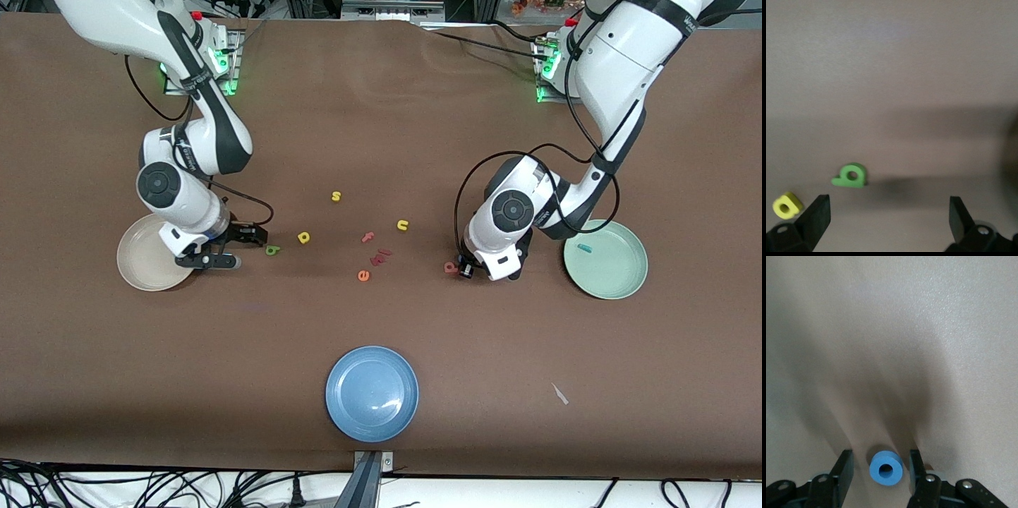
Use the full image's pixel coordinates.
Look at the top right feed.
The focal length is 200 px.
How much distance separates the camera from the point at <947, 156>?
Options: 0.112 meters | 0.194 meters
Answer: 0.194 meters
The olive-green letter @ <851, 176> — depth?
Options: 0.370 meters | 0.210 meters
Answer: 0.210 meters
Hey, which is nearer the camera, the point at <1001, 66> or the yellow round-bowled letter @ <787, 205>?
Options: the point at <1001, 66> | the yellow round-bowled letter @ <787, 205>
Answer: the point at <1001, 66>
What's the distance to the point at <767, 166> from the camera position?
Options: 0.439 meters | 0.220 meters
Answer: 0.220 meters
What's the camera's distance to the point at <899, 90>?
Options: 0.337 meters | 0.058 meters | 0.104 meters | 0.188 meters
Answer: 0.188 meters
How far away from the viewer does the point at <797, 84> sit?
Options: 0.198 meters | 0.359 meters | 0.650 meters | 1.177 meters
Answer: 0.198 meters
